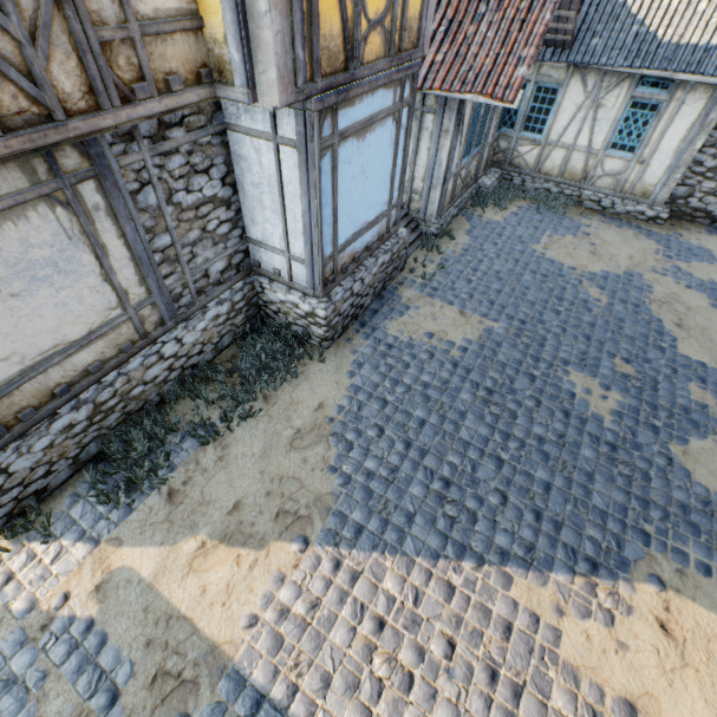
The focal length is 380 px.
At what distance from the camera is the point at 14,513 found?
4798 mm

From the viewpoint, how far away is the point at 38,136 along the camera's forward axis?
3.15m

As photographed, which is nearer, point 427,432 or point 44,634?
point 44,634

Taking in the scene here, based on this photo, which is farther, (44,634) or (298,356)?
(298,356)

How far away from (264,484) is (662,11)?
13.7 m

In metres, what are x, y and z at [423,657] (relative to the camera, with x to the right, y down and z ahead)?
(0.71, 3.28, 4.16)

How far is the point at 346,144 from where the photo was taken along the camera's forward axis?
5486 mm

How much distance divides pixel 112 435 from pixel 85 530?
1.33 m

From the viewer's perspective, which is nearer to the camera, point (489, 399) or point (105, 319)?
point (105, 319)

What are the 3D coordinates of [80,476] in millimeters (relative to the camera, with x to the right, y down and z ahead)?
(-3983, 1697, 5343)

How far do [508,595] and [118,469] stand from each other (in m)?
5.47

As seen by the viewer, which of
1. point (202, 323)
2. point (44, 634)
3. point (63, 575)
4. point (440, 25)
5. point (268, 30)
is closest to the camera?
point (268, 30)

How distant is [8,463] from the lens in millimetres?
4493

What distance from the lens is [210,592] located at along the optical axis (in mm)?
4472

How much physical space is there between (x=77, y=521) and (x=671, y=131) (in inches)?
597

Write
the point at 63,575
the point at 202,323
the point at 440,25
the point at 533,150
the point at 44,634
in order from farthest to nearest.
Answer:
the point at 533,150 → the point at 440,25 → the point at 202,323 → the point at 63,575 → the point at 44,634

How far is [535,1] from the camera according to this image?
7.01 metres

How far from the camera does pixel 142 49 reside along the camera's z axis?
3564 mm

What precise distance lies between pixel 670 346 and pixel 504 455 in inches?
185

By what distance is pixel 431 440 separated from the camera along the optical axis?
19.7 ft

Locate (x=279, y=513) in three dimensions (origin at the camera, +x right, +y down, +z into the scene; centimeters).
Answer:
(-108, 211, 513)

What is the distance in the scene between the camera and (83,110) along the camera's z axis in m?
3.39

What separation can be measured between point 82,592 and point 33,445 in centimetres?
187
